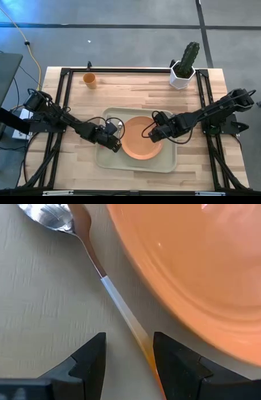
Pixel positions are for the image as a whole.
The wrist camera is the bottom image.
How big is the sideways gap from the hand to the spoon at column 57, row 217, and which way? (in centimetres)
Something like 4 cm left.
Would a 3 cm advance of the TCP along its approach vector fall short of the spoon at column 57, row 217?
no
